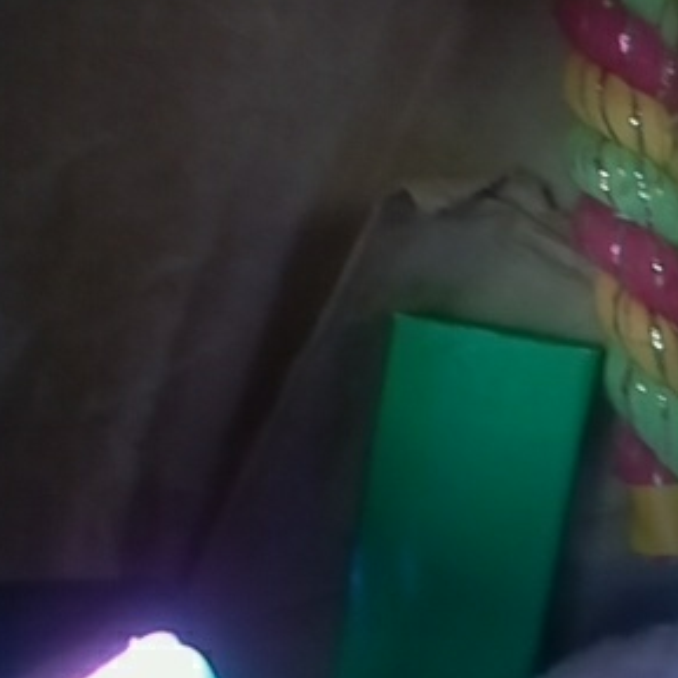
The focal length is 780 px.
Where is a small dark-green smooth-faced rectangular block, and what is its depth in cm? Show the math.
Location: (476, 443)
Edges: (358, 518), (557, 554)
Span in pixels = √((557 - 358)² + (554 - 518)²) = 202 px
Actual span ≈ 3.6 cm
Depth = focal length · actual span / span in pixels = 780 · 3.6 / 202 = 13.9 cm
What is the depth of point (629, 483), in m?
0.137
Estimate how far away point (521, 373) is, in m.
0.133
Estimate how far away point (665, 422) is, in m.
0.133
